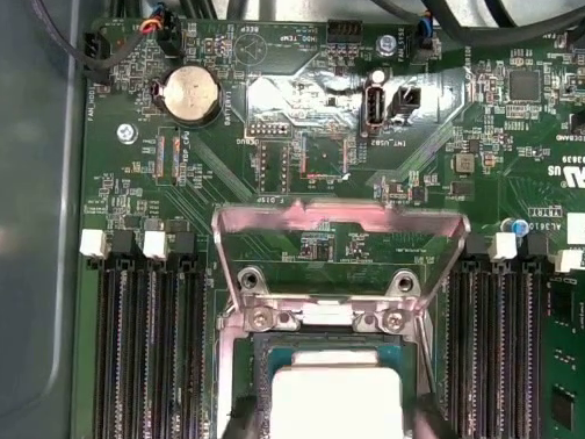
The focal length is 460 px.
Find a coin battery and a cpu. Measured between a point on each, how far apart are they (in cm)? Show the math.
Coin battery: at (192, 94), depth ~ 16.3 cm
Cpu: at (336, 431), depth ~ 14.3 cm
Difference in the image plane ~ 12.1 cm
Depth difference = 16.3 - 14.3 = 2.0 cm
Total distance = sqrt(difference in the image plane**2 + depth difference**2) = sqrt(12.1**2 + 2.0**2) = 12.3 cm
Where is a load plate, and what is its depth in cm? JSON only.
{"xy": [339, 217], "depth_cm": 16.8}
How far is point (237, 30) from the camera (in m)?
0.171
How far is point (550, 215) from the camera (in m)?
0.168
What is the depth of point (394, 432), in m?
0.144
